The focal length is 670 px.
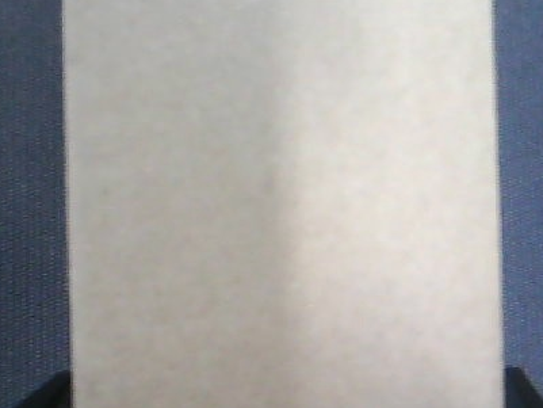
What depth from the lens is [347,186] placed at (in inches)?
3.18

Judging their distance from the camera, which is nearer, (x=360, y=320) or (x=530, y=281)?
(x=360, y=320)

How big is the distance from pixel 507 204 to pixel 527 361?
55mm

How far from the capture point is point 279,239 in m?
0.08

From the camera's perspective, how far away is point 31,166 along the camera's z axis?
236mm

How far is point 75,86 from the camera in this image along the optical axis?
82 millimetres

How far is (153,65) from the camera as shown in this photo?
0.269 feet

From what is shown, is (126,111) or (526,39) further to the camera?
(526,39)

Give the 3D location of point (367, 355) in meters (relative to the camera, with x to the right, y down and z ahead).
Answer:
(0.011, 0.018, 0.079)

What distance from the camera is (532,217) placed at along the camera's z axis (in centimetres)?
23.7

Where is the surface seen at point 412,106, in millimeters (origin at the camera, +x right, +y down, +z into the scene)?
(17, -12, 82)

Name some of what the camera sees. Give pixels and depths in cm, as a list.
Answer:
- package (280, 199): 8.1 cm

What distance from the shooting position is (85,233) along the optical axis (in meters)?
0.08

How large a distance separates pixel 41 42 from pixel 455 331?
0.681ft

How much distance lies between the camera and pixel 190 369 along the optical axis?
0.259 feet

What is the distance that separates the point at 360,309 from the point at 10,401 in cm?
17.7
